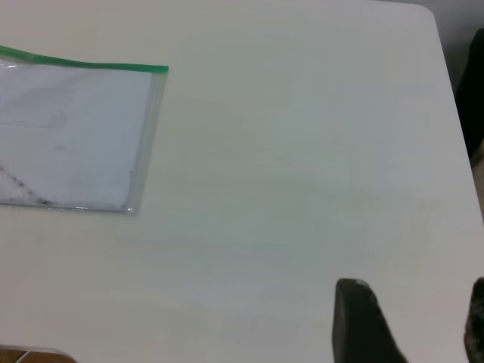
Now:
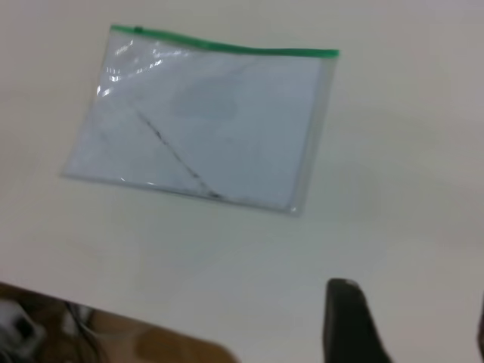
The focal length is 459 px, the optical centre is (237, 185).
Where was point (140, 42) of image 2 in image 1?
out of view
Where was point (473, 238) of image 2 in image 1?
[289, 220]
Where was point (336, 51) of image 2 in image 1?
[166, 67]
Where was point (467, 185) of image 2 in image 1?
[282, 177]
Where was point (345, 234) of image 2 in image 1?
[180, 227]
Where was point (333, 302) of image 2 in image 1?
on the gripper
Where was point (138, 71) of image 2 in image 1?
out of view
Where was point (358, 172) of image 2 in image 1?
[189, 172]
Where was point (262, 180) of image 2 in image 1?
[95, 184]
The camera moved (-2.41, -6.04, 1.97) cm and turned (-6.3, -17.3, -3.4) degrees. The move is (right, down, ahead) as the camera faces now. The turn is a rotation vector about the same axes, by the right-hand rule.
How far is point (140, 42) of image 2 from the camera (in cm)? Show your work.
Same point in image 1: out of view, so can't triangulate
Depth by eye ≈ 66.8 cm
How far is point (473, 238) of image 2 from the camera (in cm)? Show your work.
Same point in image 1: (289, 220)
Lens distortion: small
With the camera's turn undone = (289, 220) rotated by (6.3, 17.3, 3.4) degrees = (438, 178)
Shift in y = 178 - 238 = -60 px
Pixels from centre = 178 - 185 = -7 px
Depth = (focal length · move down - pixels from centre · move ahead) / shift = (459 · (-6.04) - (-7) · 1.97) / (-60) = (-2772.36 - (-13.79)) / (-60) = -2758.57 / (-60) = 46.0 cm
